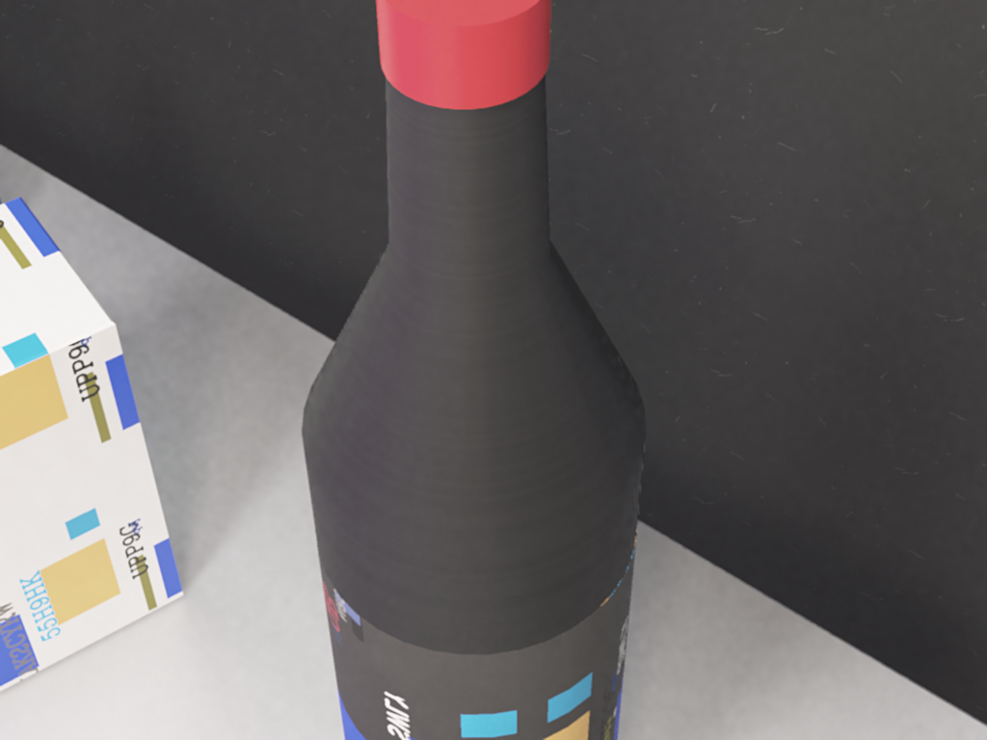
Camera-to-spot at x=548, y=650 range?
[A] 14.6 inches
[B] 28.9 inches
[A]
Need depth of the spot at x=686, y=290 from the camera.
[A] 13.3 inches
[B] 27.5 inches
[B]
I'm trying to tell which is farther from the camera, the spot at x=131, y=163 or the spot at x=494, y=478.
[A] the spot at x=494, y=478
[B] the spot at x=131, y=163
[B]
The spot at x=131, y=163 is how far from the spot at x=494, y=478?
[A] 11.3 inches
[B] 25.8 inches
[C] 17.1 inches
[D] 7.5 inches
[B]
Can you tell how far the spot at x=264, y=502 is from the camera?
[A] 49.9 inches
[B] 234.3 inches
[C] 23.0 inches
[D] 108.1 inches
[C]
Could you check which is nearer to the camera, the spot at x=369, y=680 or the spot at x=516, y=478?
[A] the spot at x=516, y=478
[B] the spot at x=369, y=680
[A]
Let me check the distance from the spot at x=516, y=478 to the spot at x=369, y=680.
[A] 6.2 inches
[B] 11.5 inches
[C] 21.2 inches
[D] 3.4 inches
[D]
